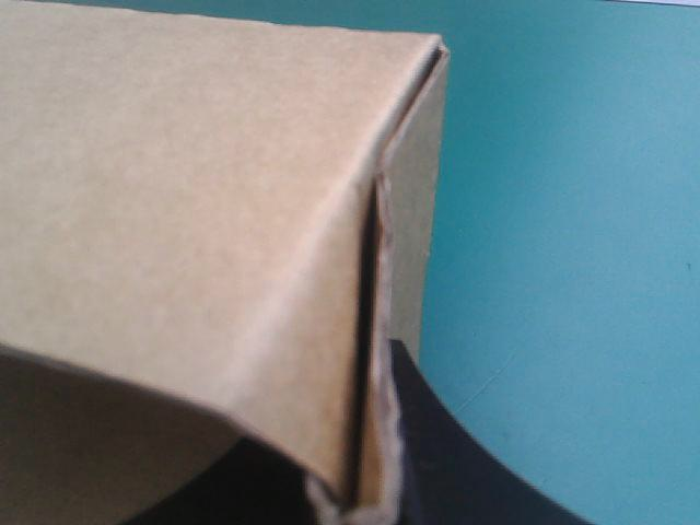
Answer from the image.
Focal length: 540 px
camera depth of the surface at (562, 388) (cm)	22.9
depth of the surface at (513, 259) (cm)	27.1
farther target (the surface at (467, 301), the surface at (468, 120))	surface at (468, 120)
closest to lens, the surface at (208, 478) or the surface at (529, 284)	surface at (208, 478)
